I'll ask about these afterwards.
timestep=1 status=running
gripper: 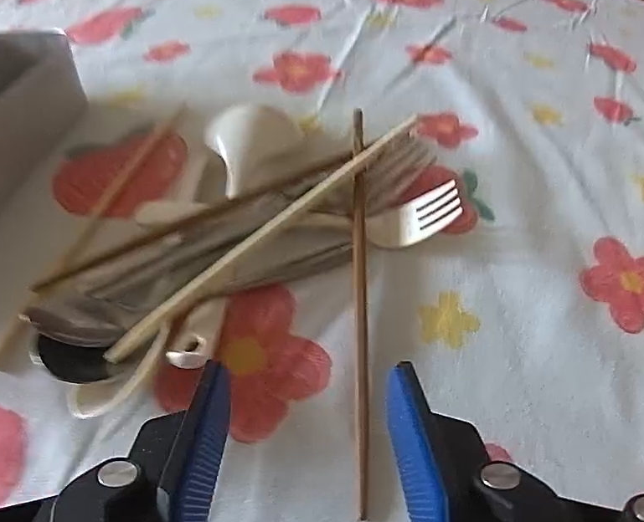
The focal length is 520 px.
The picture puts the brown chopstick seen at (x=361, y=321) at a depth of 21 cm.
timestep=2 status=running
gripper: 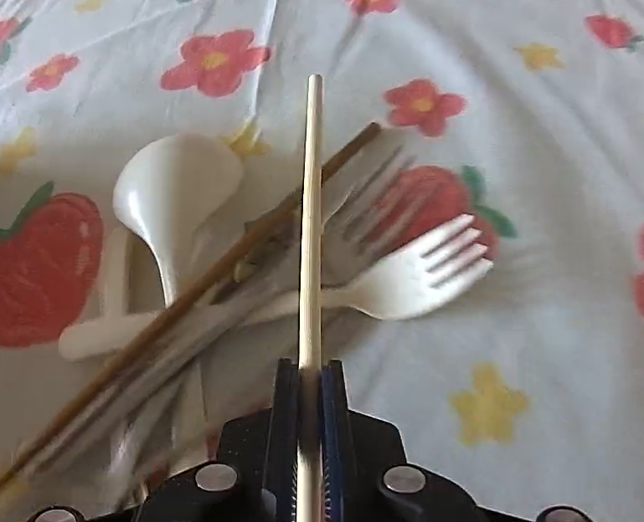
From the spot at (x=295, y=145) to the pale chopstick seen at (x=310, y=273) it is 9 cm.
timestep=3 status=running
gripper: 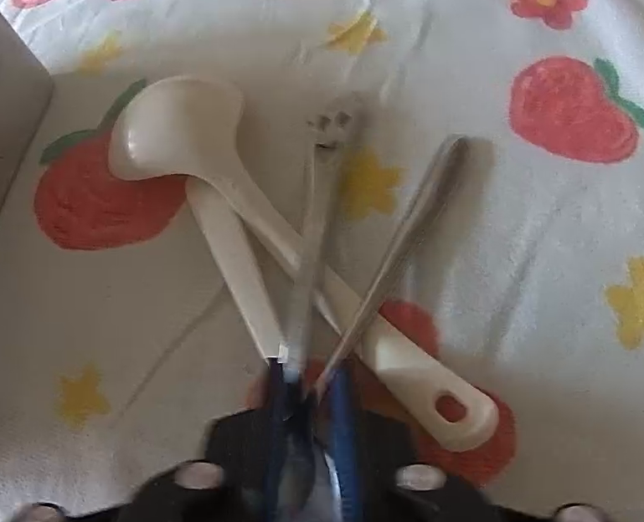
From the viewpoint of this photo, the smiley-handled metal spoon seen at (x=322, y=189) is 16 cm away.
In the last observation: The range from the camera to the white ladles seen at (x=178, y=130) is 16 cm.
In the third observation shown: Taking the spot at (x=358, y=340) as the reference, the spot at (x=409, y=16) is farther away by 5 cm.
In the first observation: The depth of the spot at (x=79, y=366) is 17 cm.
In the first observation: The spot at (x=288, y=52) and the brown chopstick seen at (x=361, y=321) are 23 cm apart.
